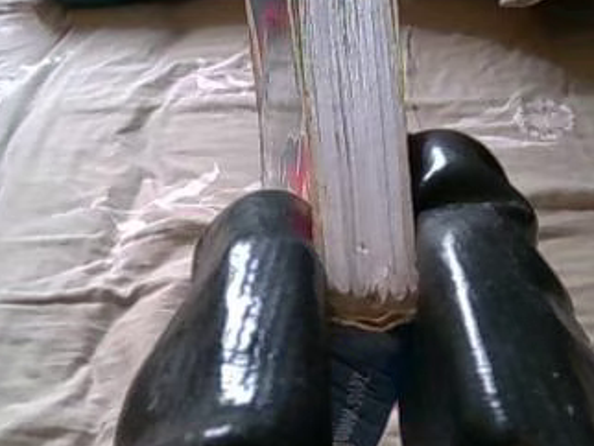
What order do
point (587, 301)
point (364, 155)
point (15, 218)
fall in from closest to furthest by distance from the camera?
point (364, 155) < point (587, 301) < point (15, 218)

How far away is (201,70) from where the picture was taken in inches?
33.25

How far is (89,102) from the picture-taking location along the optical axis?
81.8 cm

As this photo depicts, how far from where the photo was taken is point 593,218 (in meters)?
0.61

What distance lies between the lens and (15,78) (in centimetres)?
87.0

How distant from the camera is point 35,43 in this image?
92.8 centimetres

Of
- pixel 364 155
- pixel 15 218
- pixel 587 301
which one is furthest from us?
pixel 15 218

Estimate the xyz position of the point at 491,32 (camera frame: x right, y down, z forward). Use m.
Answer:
(0.221, -0.216, 0.850)

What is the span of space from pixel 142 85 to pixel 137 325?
1.159ft

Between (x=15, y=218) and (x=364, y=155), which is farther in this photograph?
(x=15, y=218)

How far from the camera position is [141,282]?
604 mm

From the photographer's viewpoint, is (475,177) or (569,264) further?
(569,264)

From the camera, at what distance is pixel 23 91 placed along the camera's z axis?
0.84m

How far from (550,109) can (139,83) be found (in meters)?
0.44

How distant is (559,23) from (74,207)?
0.58 m

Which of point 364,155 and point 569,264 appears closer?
point 364,155

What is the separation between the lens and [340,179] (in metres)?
0.07

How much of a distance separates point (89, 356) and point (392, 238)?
1.680 feet

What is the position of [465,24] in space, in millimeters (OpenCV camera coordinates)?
(195, -228, 868)

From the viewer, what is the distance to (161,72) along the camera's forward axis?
33.41 inches

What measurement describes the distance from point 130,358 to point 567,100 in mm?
501

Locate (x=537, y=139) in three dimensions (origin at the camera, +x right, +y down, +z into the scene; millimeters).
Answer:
(230, -80, 705)
